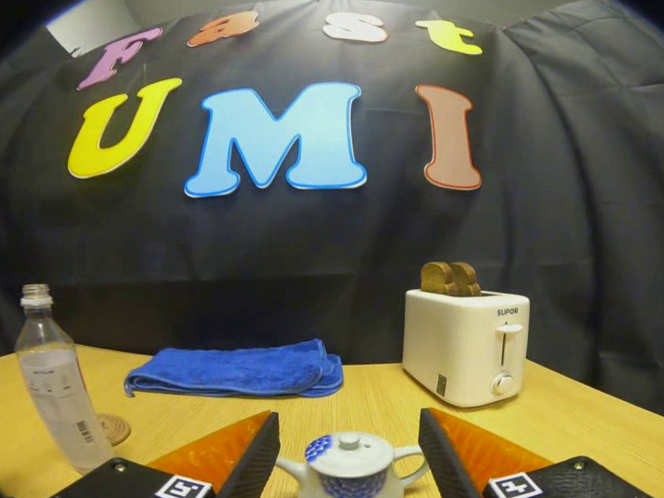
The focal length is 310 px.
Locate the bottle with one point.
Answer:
[57,381]

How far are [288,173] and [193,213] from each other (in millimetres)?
200

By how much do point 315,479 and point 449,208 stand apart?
1.885ft

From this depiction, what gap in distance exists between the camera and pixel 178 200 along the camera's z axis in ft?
1.733

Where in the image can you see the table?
(588, 437)

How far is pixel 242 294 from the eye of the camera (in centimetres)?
53.2

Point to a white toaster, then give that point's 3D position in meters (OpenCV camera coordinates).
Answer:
(465,346), at (0.161, 0.130, 0.314)

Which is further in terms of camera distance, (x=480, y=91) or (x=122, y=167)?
(x=480, y=91)

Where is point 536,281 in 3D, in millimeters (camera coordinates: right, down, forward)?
(456, 67, 550)

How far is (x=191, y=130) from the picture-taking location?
54.5cm

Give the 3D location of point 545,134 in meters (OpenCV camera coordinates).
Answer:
(0.536, -0.361, 0.574)

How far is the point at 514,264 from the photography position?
0.575 meters

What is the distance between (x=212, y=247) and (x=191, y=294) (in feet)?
0.363

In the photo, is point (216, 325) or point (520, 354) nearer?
point (520, 354)

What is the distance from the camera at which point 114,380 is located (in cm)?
37.9

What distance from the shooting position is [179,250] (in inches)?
20.67

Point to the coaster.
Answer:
(111,428)

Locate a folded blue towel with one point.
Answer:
(234,370)

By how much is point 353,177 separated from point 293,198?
4.82 inches

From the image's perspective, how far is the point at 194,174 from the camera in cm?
53.4

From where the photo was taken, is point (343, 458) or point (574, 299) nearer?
point (343, 458)

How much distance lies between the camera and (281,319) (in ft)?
1.763
